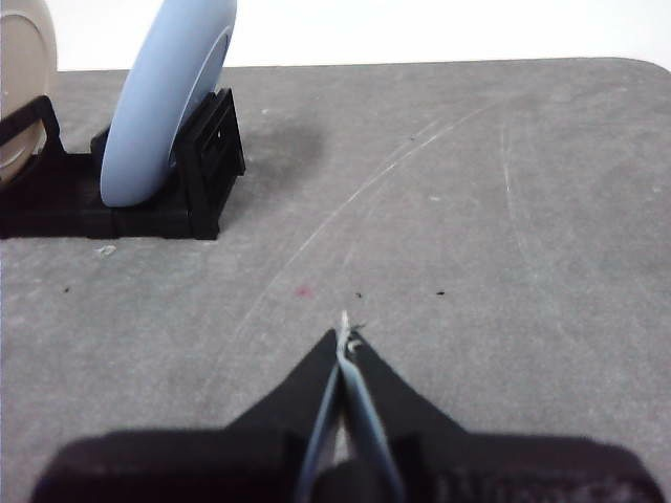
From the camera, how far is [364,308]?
29.6 centimetres

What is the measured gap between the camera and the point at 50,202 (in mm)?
394

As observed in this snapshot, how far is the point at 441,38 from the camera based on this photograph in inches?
27.16

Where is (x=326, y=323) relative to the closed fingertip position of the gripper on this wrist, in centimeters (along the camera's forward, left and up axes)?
(15.3, 1.0, -1.9)

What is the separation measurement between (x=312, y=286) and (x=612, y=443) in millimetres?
185

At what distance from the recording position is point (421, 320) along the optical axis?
0.286 metres

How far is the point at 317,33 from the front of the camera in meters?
0.686

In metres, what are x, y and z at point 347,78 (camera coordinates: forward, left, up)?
(0.670, -0.005, 0.244)

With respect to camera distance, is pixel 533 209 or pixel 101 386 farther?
pixel 533 209

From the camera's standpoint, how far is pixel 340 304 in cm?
30.0

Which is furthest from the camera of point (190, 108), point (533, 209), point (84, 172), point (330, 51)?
point (330, 51)

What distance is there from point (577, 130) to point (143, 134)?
0.430 meters

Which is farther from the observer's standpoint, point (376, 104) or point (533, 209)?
point (376, 104)

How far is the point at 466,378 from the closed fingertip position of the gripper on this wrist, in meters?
0.140

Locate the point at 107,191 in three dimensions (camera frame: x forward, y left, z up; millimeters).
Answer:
(311, 155, 39)

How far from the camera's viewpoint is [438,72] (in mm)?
677

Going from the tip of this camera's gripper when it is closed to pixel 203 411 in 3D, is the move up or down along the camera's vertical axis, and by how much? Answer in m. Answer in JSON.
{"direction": "down", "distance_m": 0.055}

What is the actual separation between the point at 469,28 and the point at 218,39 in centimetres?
48.4

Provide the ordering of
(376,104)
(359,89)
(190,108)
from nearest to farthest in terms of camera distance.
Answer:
1. (190,108)
2. (376,104)
3. (359,89)

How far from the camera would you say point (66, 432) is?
9.11 inches

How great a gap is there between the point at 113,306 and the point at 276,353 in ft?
0.380

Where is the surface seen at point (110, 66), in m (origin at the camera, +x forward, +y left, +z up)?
(0.726, 0.357, 0.281)

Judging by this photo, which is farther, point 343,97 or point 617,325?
point 343,97

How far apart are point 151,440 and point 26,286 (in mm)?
329

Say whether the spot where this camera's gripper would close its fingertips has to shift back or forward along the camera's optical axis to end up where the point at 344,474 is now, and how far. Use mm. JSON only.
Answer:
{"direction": "forward", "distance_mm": 72}

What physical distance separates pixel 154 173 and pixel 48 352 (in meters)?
0.125

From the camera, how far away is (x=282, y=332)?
0.281 metres
